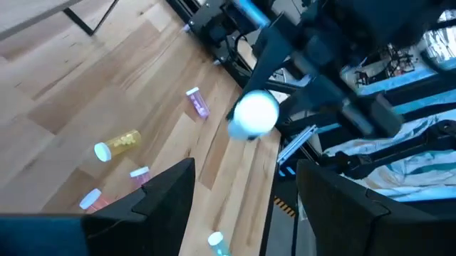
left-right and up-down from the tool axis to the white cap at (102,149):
left 18.4 cm; down 7.6 cm
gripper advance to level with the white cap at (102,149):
18.7 cm
